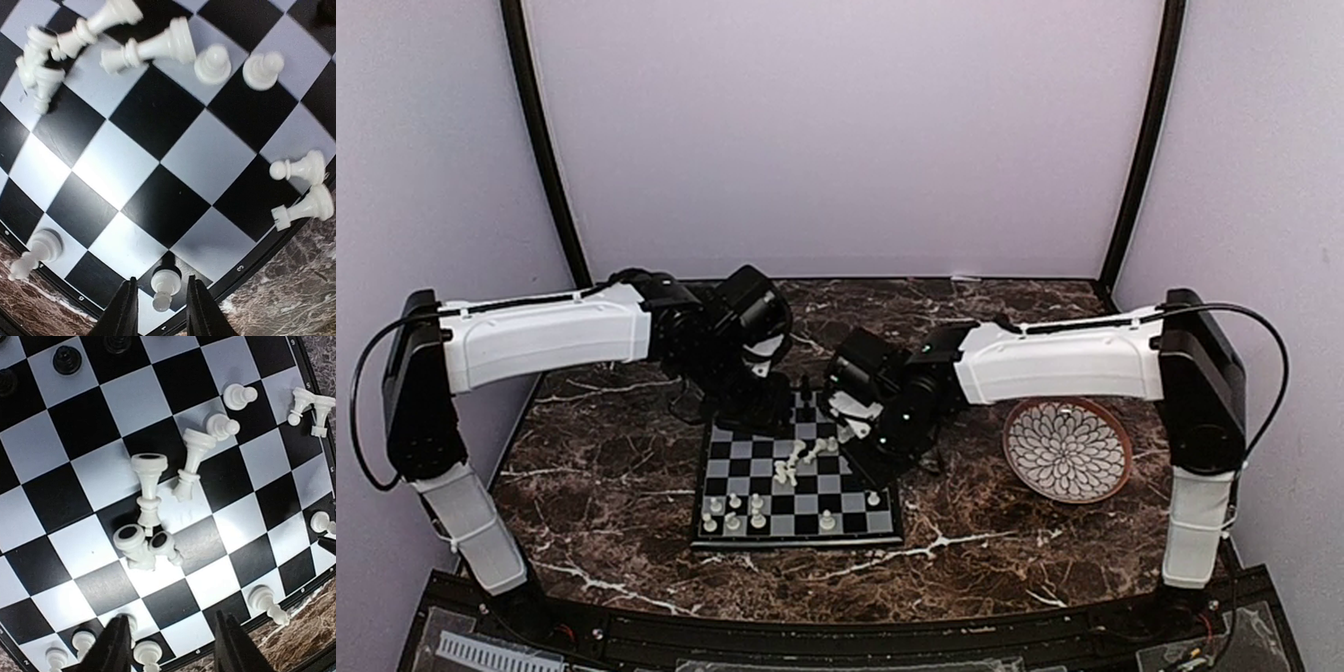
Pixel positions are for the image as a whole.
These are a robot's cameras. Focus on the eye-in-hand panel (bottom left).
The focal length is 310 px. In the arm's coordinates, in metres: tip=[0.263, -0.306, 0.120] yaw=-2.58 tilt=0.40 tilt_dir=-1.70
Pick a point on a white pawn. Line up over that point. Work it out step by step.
White pawn: at (146, 654)
Spot straight below the gripper: (136, 551)
Error right in the picture ≈ 0.004 m
Error up in the picture ≈ -0.083 m
Picture right, in the arm's axes = (cos(yaw), sin(yaw)) = (cos(-2.58), sin(-2.58)) = (-0.846, -0.533)
Picture up, in the arm's axes = (-sin(yaw), cos(yaw)) = (0.533, -0.846)
Move = error right · picture right + error up · picture up = 0.004 · (-0.846, -0.533) + (-0.083) · (0.533, -0.846) = (-0.048, 0.068) m
New position = tip + move = (0.263, -0.306) + (-0.048, 0.068) = (0.215, -0.238) m
Distance to move = √((-0.048)² + 0.068²) = 0.083 m
Lined up before the move (within 0.02 m)? 0.083 ≥ 0.02, so no
